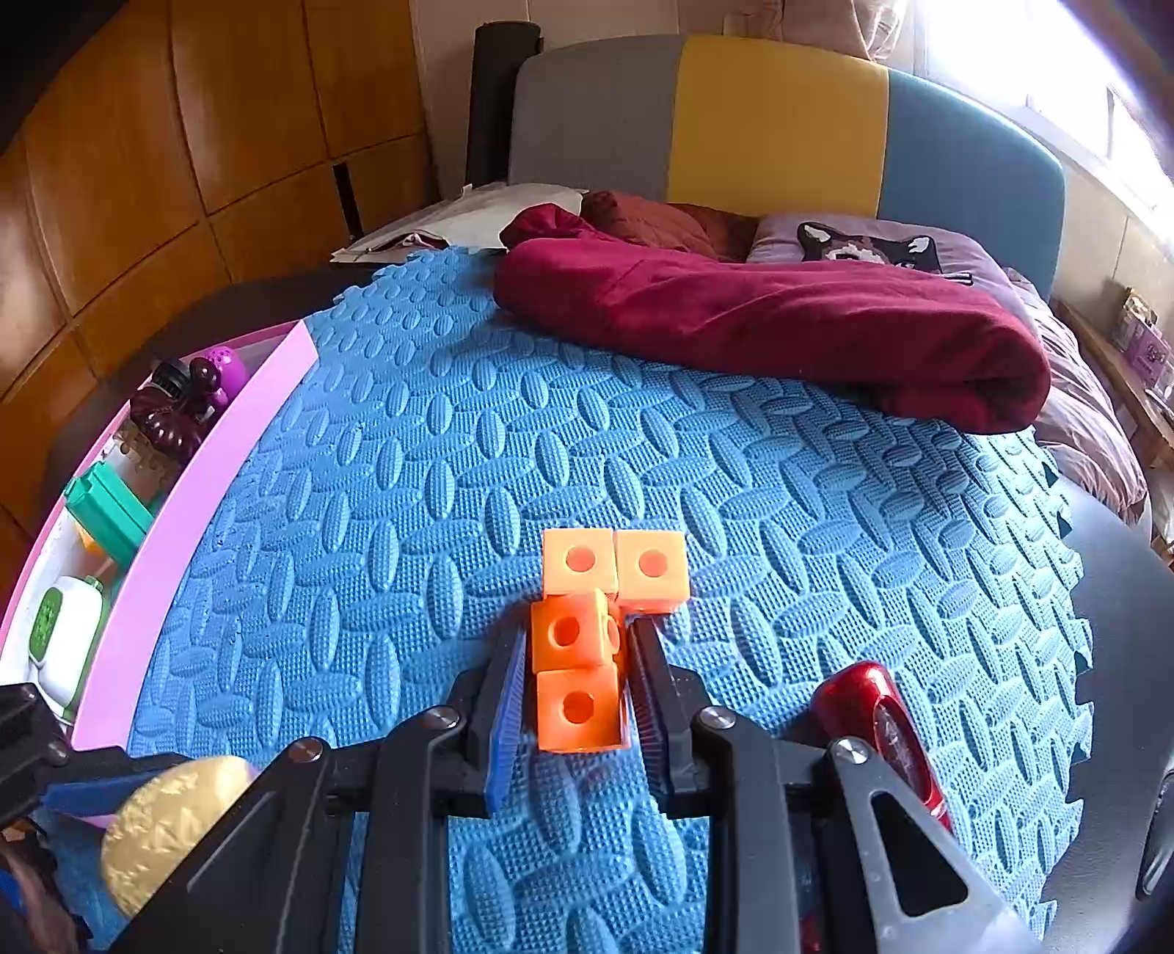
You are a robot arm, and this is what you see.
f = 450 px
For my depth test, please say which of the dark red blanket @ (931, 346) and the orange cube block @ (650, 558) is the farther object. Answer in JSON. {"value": "dark red blanket"}
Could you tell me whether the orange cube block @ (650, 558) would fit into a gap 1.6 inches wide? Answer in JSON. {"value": true}
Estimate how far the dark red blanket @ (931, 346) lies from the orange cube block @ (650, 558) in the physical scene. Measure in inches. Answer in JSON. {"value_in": 6.6}
